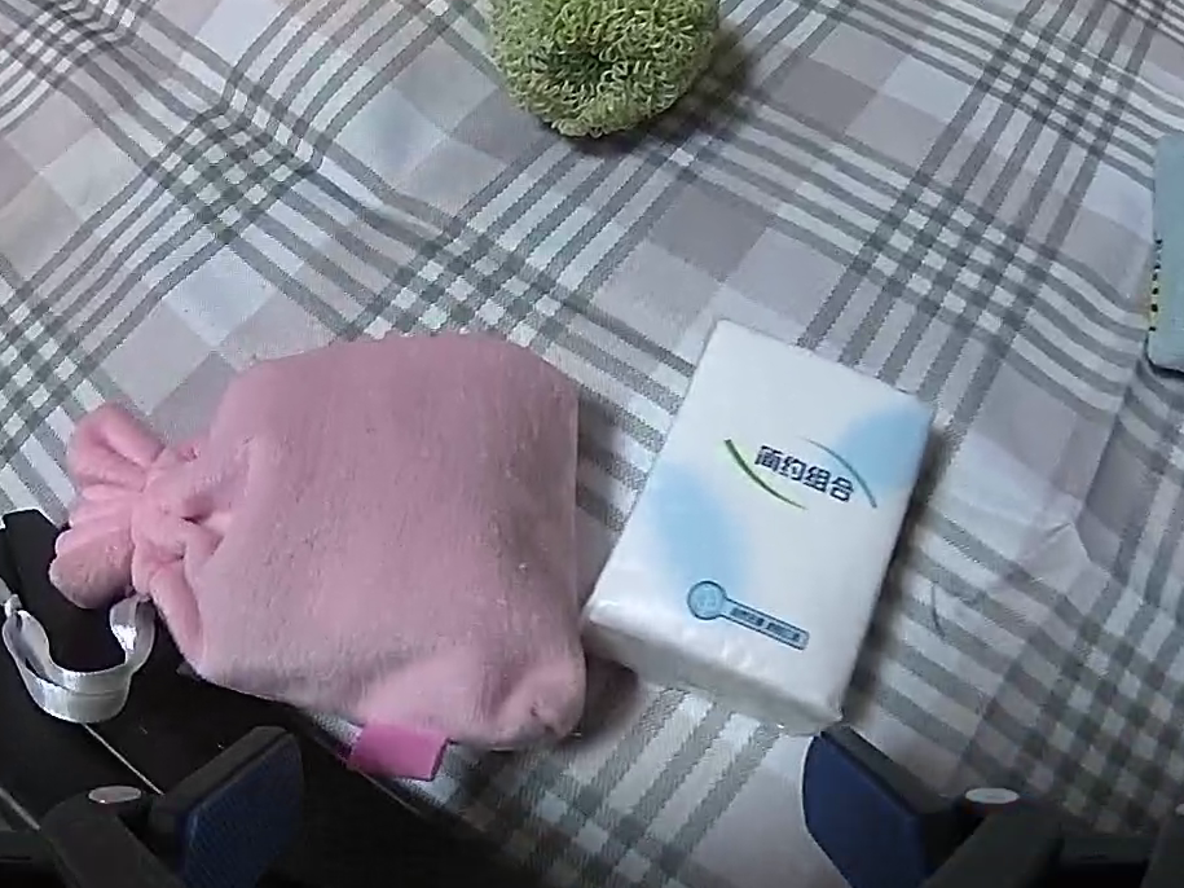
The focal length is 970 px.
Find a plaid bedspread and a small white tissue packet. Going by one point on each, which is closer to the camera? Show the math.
Plaid bedspread: pixel (114, 87), depth ≈ 25.9 cm
Small white tissue packet: pixel (740, 583), depth ≈ 17.4 cm
Compare the depths: 17.4 < 25.9
Closer to the camera: small white tissue packet
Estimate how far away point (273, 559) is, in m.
0.161
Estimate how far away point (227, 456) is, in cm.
16.6
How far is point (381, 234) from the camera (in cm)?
24.5
